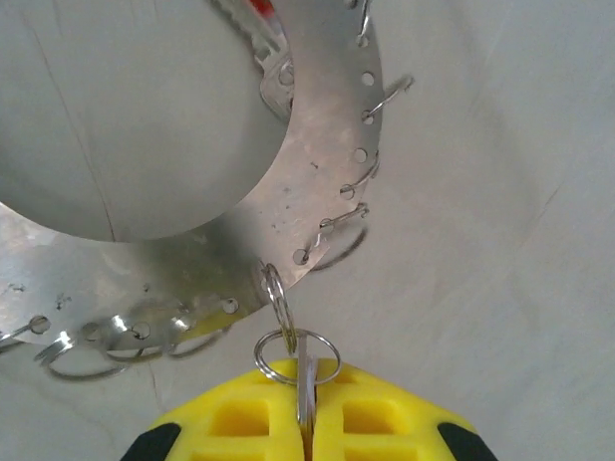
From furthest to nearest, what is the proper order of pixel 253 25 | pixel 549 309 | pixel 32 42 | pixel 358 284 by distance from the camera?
pixel 549 309 → pixel 358 284 → pixel 253 25 → pixel 32 42

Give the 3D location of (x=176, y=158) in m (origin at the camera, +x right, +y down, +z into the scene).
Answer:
(-0.041, -0.023, 0.123)

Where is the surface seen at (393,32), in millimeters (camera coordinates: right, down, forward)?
(31, -73, 144)

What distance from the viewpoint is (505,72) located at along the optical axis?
0.548 ft

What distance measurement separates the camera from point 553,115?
0.182m

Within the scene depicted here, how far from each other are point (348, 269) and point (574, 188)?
0.426 ft

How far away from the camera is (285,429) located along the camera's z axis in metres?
0.061

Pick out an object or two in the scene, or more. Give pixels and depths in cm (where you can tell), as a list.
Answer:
- key (304, 385): 7.3 cm
- punched metal keyring (316, 143)

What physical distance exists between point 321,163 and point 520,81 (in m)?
0.107

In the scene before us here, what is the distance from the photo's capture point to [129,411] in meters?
0.131

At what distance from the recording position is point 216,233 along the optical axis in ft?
0.395

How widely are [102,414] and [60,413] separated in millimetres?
12

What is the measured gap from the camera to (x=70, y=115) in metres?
0.109

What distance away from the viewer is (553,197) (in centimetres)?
19.2

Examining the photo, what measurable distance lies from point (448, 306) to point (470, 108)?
86mm

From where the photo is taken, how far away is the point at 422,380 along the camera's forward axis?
0.590 ft

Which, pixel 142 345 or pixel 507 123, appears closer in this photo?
pixel 142 345

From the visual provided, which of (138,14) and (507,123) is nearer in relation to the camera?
(138,14)
